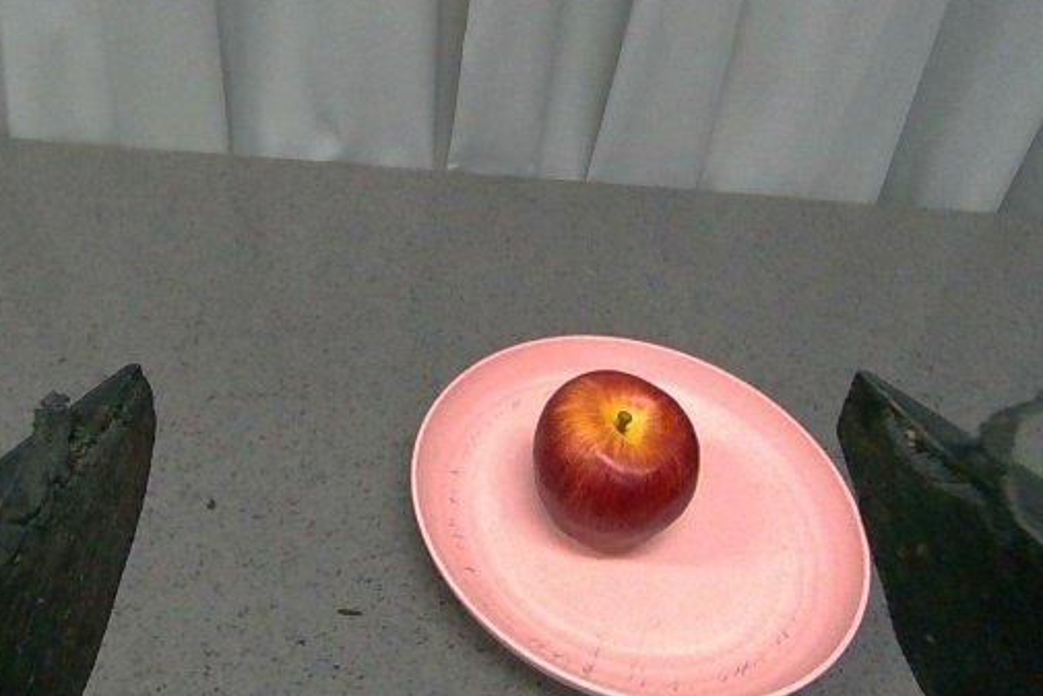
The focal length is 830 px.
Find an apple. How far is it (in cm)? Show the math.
Pixel: (614, 438)
Endpoints: (566, 382), (660, 532)
Span in pixels = sqrt((660 - 566)**2 + (532 - 382)**2) = 177 px
Actual span ~ 8.2 cm
Distance = focal length * actual span / span in pixels = 830 * 8.2 / 177 = 38.5 cm
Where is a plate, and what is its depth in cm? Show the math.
Pixel: (742, 599)
Endpoints: (425, 417), (854, 632)
Span in pixels = sqrt((854 - 425)**2 + (632 - 417)**2) = 480 px
Actual span ~ 22.3 cm
Distance = focal length * actual span / span in pixels = 830 * 22.3 / 480 = 38.6 cm
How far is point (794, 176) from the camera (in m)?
0.738
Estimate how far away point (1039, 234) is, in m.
0.720
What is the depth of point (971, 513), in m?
0.078
